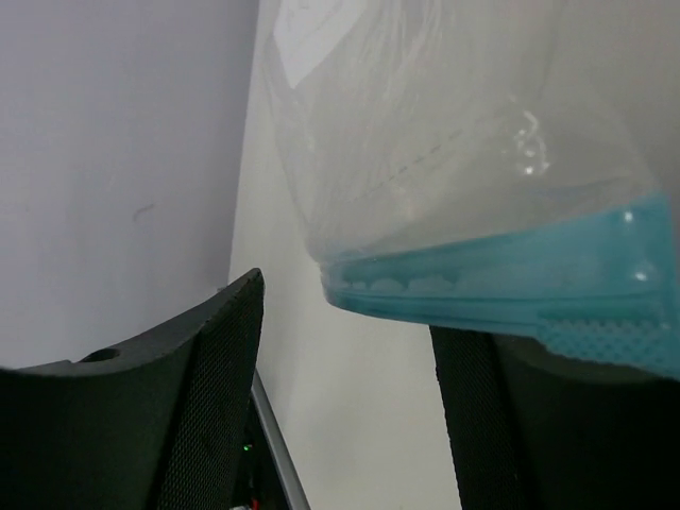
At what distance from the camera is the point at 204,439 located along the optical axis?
0.298ft

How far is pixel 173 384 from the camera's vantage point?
7.8cm

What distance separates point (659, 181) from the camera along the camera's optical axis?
11.4 centimetres

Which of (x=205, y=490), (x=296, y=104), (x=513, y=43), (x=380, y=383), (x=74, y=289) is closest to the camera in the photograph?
(x=205, y=490)

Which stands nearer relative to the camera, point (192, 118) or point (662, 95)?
point (662, 95)

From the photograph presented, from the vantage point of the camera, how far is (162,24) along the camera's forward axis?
0.50 m

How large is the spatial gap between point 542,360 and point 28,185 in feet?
2.02

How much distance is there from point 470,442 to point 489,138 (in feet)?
0.40

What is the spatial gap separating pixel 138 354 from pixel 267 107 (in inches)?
17.54

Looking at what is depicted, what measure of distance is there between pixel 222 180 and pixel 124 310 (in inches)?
9.36

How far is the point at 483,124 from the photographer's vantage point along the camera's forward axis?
0.17 metres

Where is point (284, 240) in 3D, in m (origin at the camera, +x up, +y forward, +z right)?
(0.005, 0.386, -0.056)

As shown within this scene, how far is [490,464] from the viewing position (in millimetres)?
87

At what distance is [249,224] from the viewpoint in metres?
0.51

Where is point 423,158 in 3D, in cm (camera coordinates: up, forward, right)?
(4.4, 21.2, 4.0)

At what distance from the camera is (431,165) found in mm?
205

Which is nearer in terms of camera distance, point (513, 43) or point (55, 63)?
point (513, 43)

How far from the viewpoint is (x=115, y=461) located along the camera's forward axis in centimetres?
6.2

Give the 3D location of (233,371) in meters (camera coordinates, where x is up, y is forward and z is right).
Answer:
(-0.033, 0.107, -0.029)

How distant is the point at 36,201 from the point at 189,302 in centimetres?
23.3

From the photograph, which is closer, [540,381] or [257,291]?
[540,381]

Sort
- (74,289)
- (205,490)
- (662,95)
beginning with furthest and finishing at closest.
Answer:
1. (74,289)
2. (662,95)
3. (205,490)
